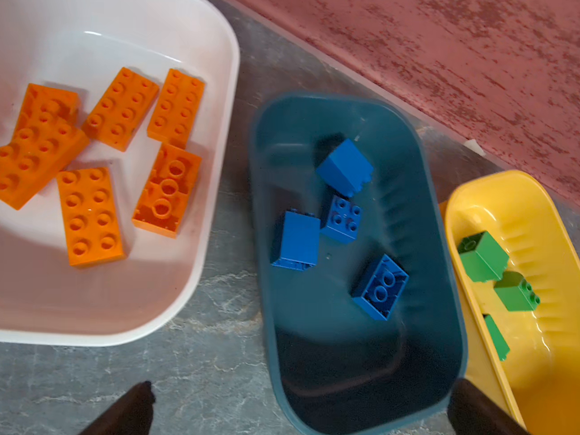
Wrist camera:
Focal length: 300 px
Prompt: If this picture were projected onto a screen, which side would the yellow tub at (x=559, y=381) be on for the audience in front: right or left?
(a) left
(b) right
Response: b

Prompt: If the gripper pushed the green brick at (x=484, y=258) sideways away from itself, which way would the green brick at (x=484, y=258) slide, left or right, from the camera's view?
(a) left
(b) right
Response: b

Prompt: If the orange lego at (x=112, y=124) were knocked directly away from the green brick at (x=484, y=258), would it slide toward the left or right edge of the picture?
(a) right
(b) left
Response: b

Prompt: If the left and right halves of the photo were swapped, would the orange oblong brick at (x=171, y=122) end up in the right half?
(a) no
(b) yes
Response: b

